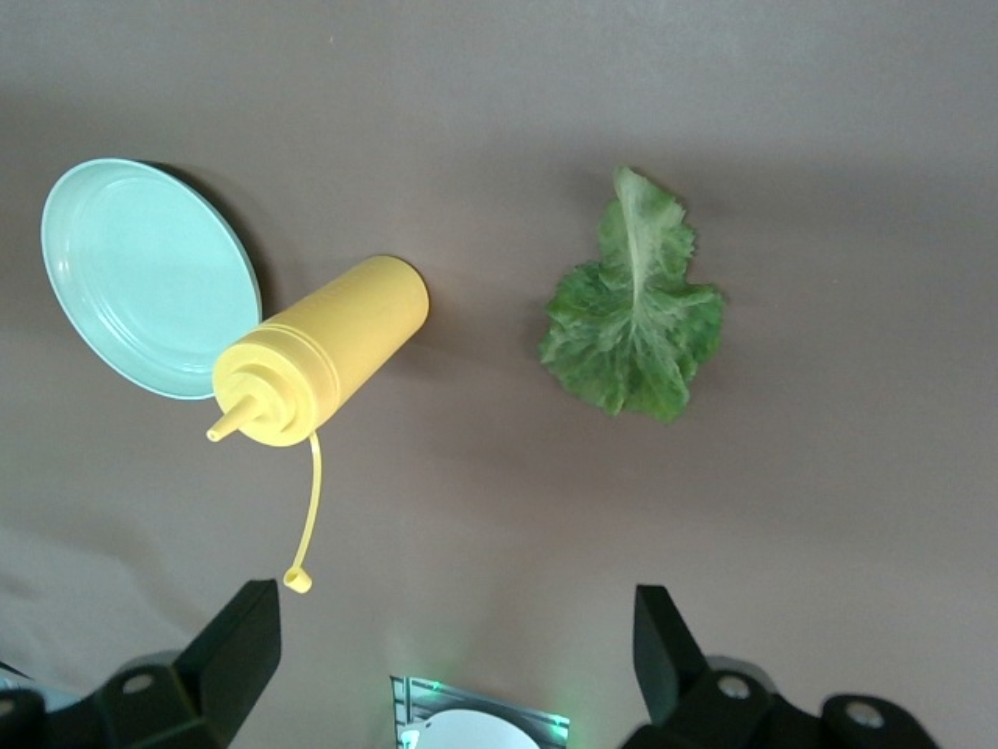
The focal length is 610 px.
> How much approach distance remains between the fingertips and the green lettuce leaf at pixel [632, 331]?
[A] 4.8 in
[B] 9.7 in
[B] 9.7 in
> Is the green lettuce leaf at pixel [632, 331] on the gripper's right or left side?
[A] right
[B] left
[A] right
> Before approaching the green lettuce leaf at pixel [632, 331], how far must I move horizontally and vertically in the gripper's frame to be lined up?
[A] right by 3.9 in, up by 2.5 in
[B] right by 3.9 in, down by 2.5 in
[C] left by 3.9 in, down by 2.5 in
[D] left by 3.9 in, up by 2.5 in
[A] right by 3.9 in, up by 2.5 in
